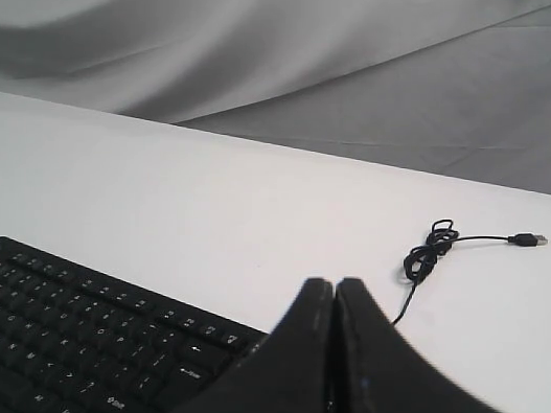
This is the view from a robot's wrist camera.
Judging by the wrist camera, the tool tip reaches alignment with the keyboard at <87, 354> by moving down.
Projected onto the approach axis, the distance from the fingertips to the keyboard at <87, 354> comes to 19.5 cm.
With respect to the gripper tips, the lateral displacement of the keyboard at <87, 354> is 16.2 cm to the left.
